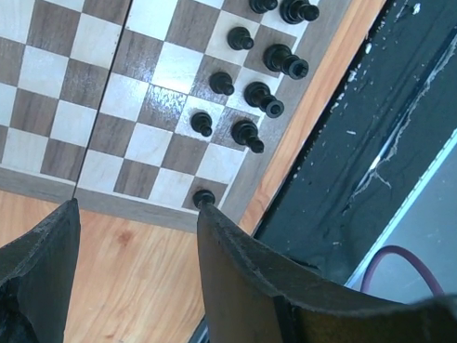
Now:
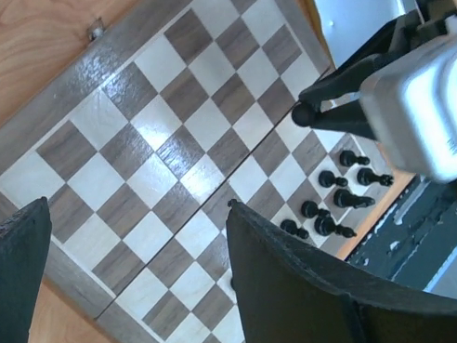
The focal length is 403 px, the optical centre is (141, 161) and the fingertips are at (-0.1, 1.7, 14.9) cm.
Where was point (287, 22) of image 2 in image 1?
out of view
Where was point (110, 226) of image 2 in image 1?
[31, 131]
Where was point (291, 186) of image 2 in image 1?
out of view
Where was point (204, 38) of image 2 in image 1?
out of view
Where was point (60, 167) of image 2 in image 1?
out of view
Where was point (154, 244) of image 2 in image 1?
[84, 127]
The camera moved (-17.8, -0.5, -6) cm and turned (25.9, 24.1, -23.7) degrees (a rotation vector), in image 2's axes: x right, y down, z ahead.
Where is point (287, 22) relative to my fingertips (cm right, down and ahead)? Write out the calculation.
Same point in image 1: out of view, so can't triangulate
Estimated depth ≈ 32.7 cm
Right of the camera = (x - centre x) × depth / focal length = (287 - 141) × 32.7 / 403 = 11.8 cm
Down from the camera = (y - centre y) × depth / focal length = (22 - 161) × 32.7 / 403 = -11.3 cm
Offset = (right, down, depth) - fingertips = (11.8, -11.3, 32.7) - (-0.1, 1.7, 14.9) = (11.9, -13.0, 17.8) cm
Would closing now pinch that exact spot? no
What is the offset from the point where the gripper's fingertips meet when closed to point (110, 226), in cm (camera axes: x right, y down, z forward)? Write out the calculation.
Same point in image 1: (31, 131)
Lens distortion: small
Without the rotation = (31, 131) rotated by (-25.9, -24.1, 23.7) degrees = (-212, 234)
Parallax in x = -212 - 110 = -322 px
Pixels from centre = -212 - 141 = -353 px
Depth = (focal length × move right - pixels from centre × move ahead) / parallax = (403 × (-17.8) - (-353) × (-6)) / (-322) = (-7173.4 - 2118) / (-322) = -9291.4 / (-322) = 28.9 cm
Right of the camera = (x - centre x) × depth / focal length = (110 - 141) × 28.9 / 403 = -2.2 cm
Down from the camera = (y - centre y) × depth / focal length = (226 - 161) × 28.9 / 403 = 4.7 cm
Offset = (right, down, depth) - fingertips = (-2.2, 4.7, 28.9) - (-0.1, 1.7, 14.9) = (-2.1, 3.0, 14.0) cm
Would closing now pinch that exact spot? no
